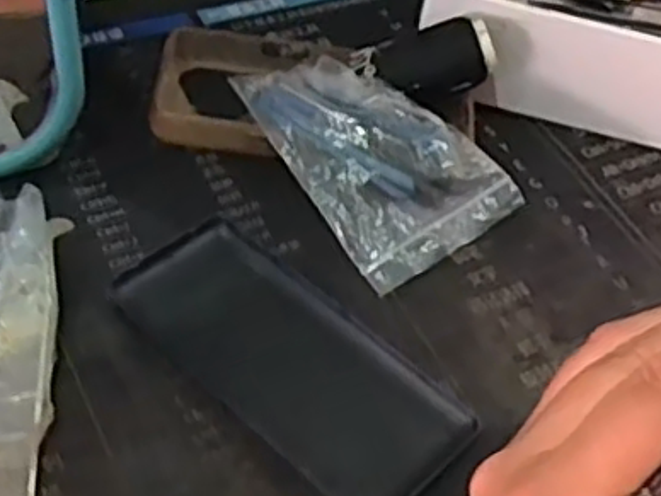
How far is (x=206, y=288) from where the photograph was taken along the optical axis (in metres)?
0.343

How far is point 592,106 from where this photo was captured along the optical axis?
427 mm

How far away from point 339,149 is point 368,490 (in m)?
0.140

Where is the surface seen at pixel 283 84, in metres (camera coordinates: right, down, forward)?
(-0.019, -0.065, 0.390)

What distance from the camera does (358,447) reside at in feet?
0.982

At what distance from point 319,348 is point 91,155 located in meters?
0.132

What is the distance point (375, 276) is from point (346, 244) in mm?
17

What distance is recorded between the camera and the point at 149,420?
1.011 feet

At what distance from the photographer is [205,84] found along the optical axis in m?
0.424

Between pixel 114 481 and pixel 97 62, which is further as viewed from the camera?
pixel 97 62

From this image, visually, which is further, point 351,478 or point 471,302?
point 471,302

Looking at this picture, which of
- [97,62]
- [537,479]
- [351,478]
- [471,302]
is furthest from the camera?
[97,62]

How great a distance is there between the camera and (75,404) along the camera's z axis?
12.15 inches

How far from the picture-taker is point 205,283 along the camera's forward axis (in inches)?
13.56

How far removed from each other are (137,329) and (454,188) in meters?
0.131

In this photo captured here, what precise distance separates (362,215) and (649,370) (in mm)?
156

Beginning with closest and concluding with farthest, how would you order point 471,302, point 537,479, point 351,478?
point 537,479 → point 351,478 → point 471,302

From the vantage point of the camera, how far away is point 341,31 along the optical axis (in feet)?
1.528

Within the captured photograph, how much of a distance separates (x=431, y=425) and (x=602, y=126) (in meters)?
0.185

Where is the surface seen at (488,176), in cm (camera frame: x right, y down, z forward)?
(6.1, -2.7, 37.4)

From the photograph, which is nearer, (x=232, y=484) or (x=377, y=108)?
(x=232, y=484)

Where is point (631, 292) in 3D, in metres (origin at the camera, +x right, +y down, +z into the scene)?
(0.116, 0.017, 0.372)

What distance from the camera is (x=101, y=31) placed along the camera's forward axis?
44.4 centimetres
